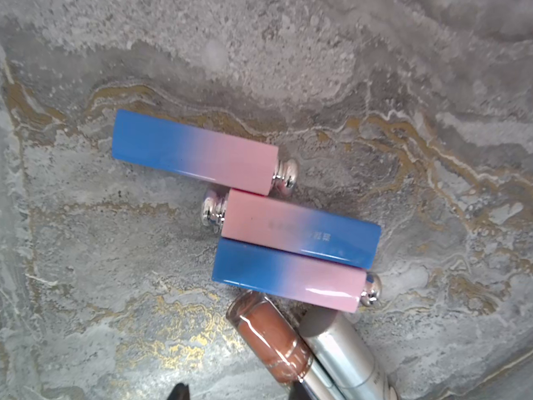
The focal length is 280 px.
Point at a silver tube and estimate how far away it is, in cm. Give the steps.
Location: (329, 333)
Opposite edges: (340, 390), (378, 362)
Apparent span = √((378 - 340)² + (390 - 362)²) = 47 px
Actual span ≈ 2.3 cm
Distance = focal length × actual span / apparent span = 280 × 2.3 / 47 = 13.7 cm
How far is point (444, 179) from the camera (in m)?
0.14
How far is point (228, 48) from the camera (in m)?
0.13
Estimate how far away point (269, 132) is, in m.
0.14
